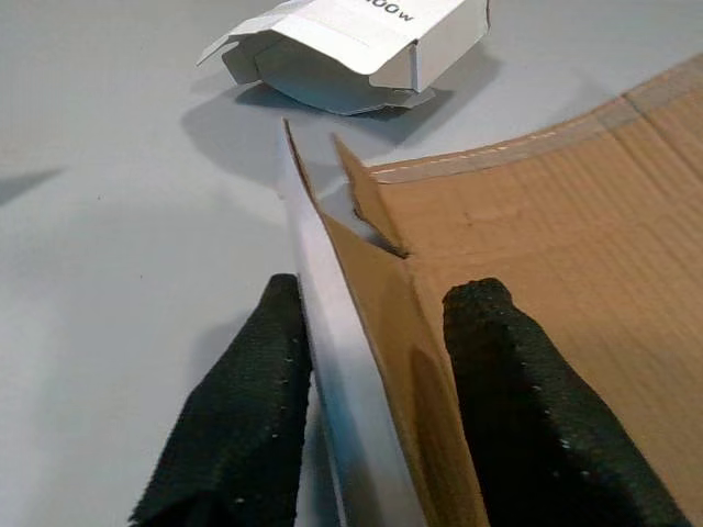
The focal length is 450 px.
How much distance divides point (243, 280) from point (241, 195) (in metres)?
0.041

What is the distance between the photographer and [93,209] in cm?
16.1

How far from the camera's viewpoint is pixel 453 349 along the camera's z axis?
95 millimetres

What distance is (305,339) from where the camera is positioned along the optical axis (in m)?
0.079

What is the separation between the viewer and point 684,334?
0.426ft

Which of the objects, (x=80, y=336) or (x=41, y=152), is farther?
(x=41, y=152)

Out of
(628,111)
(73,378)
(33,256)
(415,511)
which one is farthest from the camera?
(628,111)

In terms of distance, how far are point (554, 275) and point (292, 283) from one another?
98 millimetres

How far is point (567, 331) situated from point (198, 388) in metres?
0.110

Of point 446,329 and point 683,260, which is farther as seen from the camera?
point 683,260

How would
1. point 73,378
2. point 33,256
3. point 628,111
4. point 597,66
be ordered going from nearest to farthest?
point 73,378 → point 33,256 → point 628,111 → point 597,66

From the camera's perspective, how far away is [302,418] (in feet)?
0.246

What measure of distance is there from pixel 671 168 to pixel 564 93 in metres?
0.074

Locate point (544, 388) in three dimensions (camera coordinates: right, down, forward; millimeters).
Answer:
(28, 19, 64)

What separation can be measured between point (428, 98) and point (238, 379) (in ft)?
0.573

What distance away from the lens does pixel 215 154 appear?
185 mm

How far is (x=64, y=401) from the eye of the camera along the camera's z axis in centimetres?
11.7

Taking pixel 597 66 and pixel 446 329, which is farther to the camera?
pixel 597 66

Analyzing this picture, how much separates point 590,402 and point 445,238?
99 millimetres

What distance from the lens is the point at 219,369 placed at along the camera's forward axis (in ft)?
0.221

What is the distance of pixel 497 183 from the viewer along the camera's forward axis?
17.3cm

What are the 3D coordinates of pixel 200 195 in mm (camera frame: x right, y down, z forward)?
(-57, -24, 168)

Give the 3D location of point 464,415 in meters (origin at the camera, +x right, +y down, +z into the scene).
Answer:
(0.023, 0.032, 0.090)
